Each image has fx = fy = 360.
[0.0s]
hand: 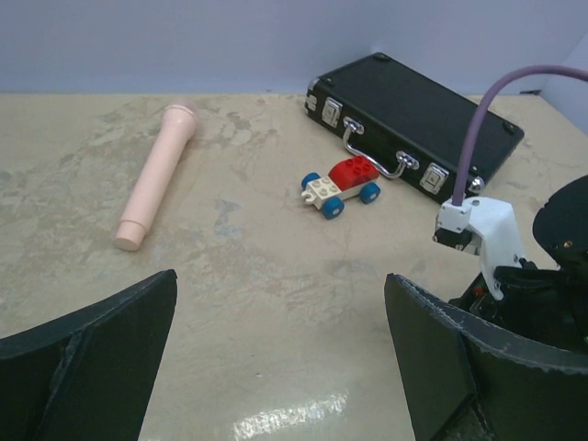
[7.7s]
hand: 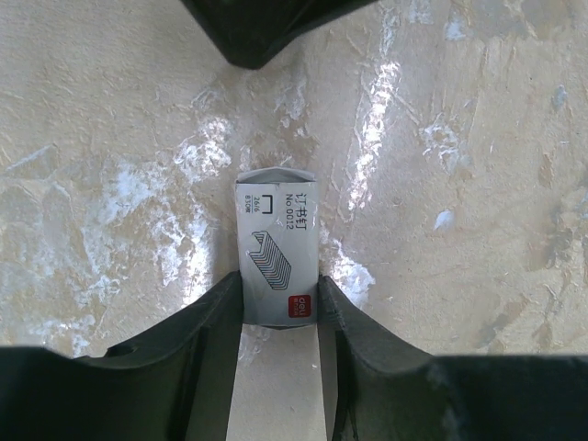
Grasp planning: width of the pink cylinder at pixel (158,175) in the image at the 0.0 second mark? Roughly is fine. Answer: 3 centimeters
